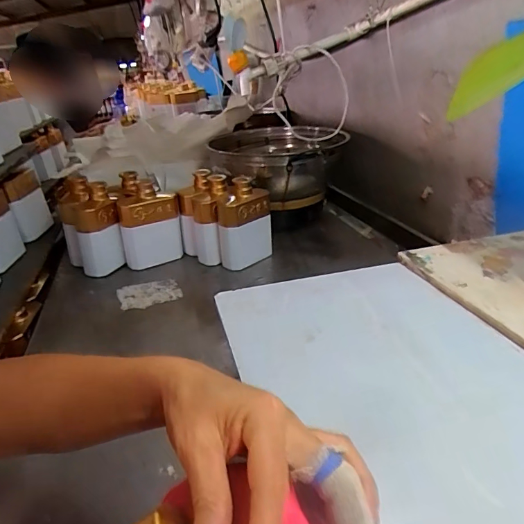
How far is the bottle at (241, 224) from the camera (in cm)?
79.3
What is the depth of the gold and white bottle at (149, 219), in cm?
84.6
